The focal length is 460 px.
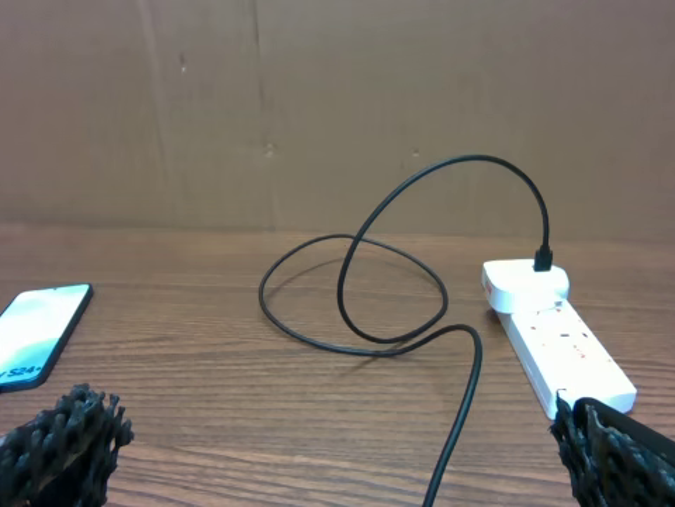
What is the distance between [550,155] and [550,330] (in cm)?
27.1

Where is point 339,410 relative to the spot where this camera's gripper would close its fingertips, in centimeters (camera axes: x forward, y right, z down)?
(24.4, 0.0, 8.2)

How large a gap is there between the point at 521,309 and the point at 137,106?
531 mm

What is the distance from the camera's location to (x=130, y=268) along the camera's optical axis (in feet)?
1.833

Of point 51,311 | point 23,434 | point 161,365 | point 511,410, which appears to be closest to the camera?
point 23,434

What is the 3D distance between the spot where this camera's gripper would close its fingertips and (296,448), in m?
0.237

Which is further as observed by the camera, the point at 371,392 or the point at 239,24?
the point at 239,24

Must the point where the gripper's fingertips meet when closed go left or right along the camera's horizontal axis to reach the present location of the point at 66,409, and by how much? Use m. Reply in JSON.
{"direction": "left", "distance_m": 0.050}

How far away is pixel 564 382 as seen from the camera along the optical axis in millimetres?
321

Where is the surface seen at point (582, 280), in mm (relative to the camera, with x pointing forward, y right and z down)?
(496, 271, 30)

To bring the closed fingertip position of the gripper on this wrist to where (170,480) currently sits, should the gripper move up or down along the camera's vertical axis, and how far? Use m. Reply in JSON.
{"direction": "down", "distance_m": 0.109}

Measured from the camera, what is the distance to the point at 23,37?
1.929 ft

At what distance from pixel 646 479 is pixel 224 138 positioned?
0.599 meters

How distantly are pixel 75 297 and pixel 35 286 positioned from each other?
0.283 ft

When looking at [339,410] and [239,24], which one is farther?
[239,24]

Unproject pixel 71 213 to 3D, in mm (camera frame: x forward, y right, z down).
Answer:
(693, -401, -61)

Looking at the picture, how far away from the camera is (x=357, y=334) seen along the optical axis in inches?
15.77

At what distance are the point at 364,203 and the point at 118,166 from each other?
35.1cm

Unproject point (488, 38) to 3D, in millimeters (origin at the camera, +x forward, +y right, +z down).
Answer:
(509, 171, -243)

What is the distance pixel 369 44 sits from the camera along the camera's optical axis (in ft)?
1.738

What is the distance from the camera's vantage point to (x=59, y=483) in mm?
79

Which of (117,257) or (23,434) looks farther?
(117,257)

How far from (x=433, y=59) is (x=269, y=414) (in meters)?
0.425

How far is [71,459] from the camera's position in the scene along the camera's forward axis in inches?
3.13

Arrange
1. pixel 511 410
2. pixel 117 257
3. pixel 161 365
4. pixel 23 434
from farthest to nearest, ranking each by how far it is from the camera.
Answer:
pixel 117 257, pixel 161 365, pixel 511 410, pixel 23 434

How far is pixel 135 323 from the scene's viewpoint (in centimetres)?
45.0

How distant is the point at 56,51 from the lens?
1.930 feet
